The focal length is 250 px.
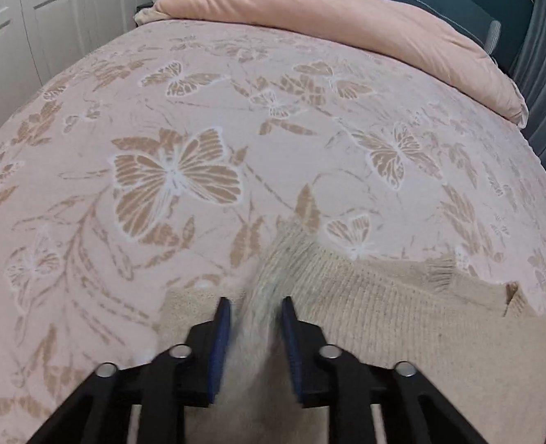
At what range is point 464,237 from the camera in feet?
0.77

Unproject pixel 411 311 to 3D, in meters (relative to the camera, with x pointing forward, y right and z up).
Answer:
(0.149, 0.097, -0.060)

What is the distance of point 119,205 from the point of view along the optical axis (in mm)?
180

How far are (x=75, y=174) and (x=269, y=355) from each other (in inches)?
9.26

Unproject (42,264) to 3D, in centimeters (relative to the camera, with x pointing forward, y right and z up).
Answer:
(13.5, -18.0, -3.0)

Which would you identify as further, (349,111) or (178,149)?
(349,111)

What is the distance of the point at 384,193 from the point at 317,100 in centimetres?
17.4

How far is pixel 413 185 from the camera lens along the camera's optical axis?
262 mm

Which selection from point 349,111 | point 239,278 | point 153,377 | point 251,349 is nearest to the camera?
point 153,377

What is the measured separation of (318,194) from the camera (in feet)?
0.73

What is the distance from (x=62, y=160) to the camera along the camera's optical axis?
0.19 meters

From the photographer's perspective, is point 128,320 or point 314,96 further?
point 314,96

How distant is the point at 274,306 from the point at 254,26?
75.7cm

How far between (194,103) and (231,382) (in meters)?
0.29

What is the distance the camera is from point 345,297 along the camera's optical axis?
0.14 meters

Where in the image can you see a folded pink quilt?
(359, 24)

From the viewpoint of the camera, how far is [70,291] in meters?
0.13

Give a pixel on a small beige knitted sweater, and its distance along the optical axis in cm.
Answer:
(400, 320), 14.3 cm

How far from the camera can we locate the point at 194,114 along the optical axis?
0.26 metres
